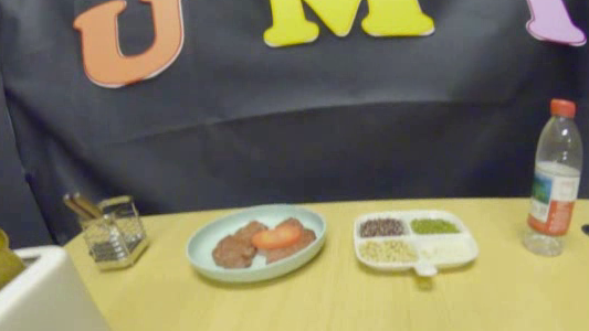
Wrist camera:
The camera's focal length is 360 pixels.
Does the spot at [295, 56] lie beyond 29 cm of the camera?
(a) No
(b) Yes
b
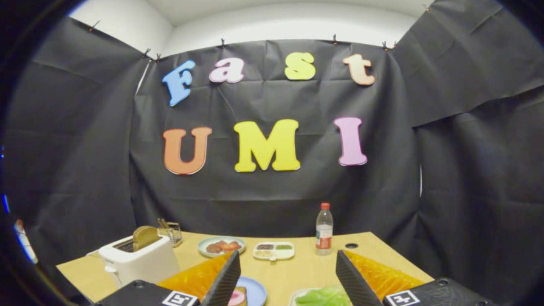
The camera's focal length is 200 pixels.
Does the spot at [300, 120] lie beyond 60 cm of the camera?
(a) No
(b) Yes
b
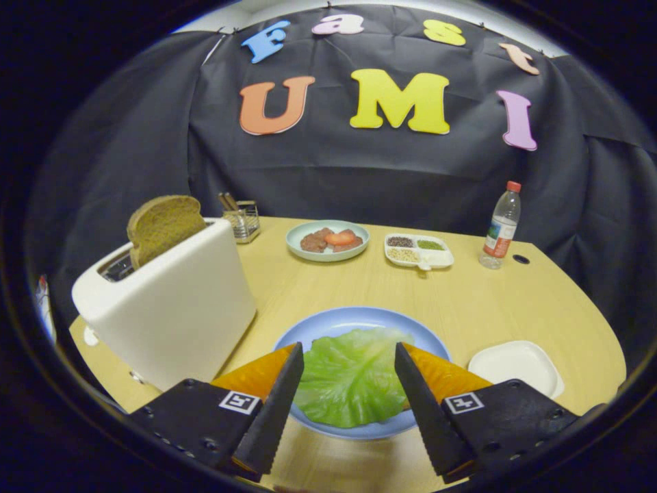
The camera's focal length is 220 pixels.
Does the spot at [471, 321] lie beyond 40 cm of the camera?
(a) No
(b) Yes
a
